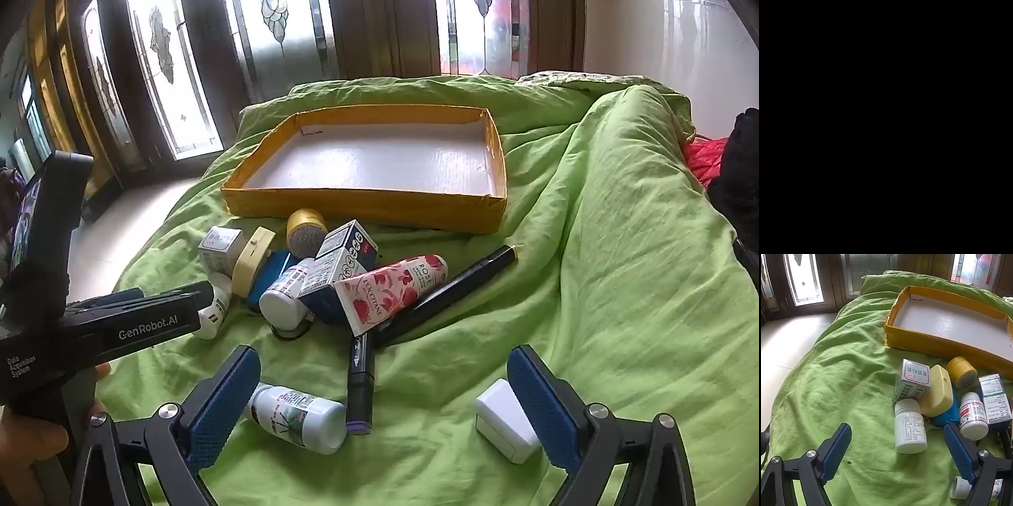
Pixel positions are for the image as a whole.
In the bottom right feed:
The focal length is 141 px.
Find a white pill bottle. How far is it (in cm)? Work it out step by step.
Location: (910, 429)
Edge pixels: (894, 427), (924, 425)
Apparent size = √((924 - 894)² + (427 - 425)²) = 30 px
True size ≈ 3.1 cm
Depth = focal length · true size / apparent size = 141 · 3.1 / 30 = 14.6 cm
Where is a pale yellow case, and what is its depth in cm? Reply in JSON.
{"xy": [938, 395], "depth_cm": 15.4}
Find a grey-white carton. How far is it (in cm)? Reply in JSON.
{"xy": [912, 381], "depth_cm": 14.6}
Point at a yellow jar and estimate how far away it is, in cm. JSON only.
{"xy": [961, 372], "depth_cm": 17.6}
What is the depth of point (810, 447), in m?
0.115
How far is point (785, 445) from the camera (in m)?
0.122
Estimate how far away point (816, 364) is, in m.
0.200
